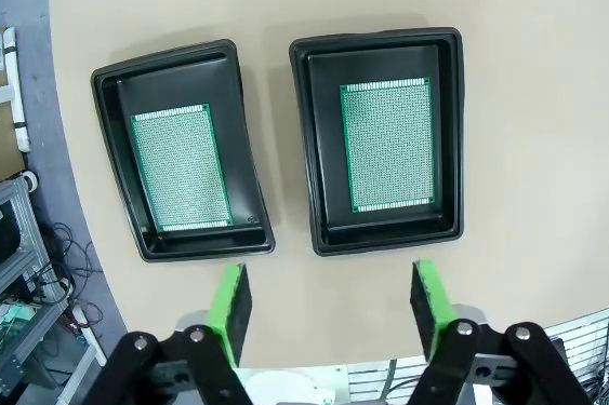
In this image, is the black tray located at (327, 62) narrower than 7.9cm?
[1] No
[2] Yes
[1]
